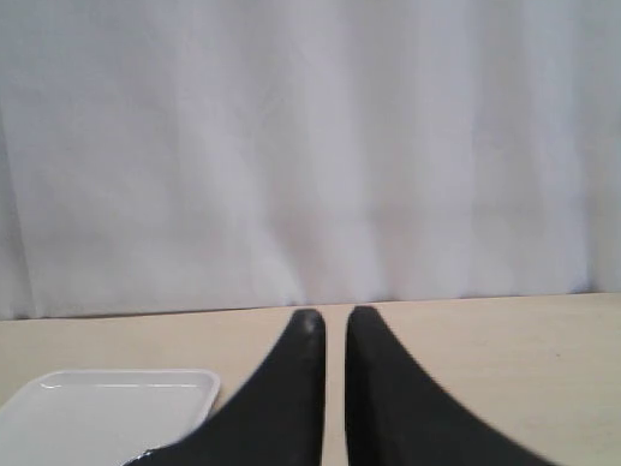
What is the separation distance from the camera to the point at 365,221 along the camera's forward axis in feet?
2.284

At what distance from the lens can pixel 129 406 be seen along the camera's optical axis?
568mm

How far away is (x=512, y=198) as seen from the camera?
680 millimetres

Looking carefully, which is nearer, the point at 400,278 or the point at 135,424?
the point at 135,424

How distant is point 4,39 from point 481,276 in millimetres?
602

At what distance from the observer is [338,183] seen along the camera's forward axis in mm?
681

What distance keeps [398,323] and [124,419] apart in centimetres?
30.5

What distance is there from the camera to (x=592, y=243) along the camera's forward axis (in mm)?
694

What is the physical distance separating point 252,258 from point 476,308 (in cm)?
27.1

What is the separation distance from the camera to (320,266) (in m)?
0.720

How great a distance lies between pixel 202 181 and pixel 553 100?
40.0 cm

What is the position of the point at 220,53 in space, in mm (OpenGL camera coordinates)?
(-97, 194, -634)

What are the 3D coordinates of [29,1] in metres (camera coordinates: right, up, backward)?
(-0.298, 0.245, -0.628)

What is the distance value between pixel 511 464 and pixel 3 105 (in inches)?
28.63

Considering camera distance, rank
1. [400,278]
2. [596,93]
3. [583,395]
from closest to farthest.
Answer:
[583,395] < [596,93] < [400,278]

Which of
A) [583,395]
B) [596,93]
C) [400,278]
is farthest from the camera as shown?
[400,278]

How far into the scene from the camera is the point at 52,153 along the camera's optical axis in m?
0.688

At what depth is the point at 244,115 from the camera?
0.657 m

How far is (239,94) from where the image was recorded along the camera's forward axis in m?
0.649

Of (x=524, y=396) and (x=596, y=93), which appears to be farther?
(x=596, y=93)

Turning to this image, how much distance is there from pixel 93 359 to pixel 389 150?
1.307 feet

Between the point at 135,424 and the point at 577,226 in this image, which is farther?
the point at 577,226

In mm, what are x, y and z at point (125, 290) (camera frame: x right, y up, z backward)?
(-230, -71, -742)
